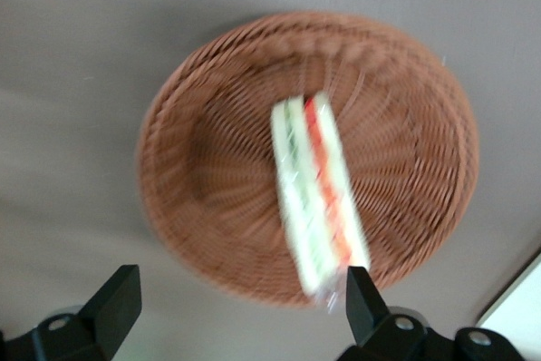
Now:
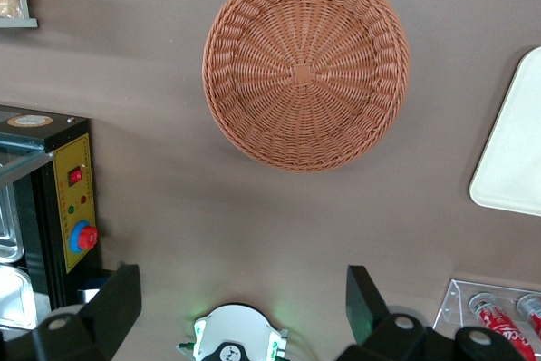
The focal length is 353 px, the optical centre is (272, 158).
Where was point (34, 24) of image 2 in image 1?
out of view
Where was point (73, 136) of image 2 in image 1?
out of view
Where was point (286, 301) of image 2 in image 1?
out of view
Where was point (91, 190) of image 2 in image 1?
out of view
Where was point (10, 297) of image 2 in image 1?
out of view
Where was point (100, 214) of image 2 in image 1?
out of view
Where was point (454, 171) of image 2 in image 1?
[466, 302]
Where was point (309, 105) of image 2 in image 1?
hidden
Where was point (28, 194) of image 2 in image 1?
out of view
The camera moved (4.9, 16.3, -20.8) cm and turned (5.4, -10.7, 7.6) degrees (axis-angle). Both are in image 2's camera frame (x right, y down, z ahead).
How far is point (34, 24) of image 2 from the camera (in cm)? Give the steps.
In image 1: out of view, so can't triangulate
Depth by eye ~ 54.8 cm
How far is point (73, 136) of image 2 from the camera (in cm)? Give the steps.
In image 1: out of view, so can't triangulate
Depth by eye ~ 56.8 cm
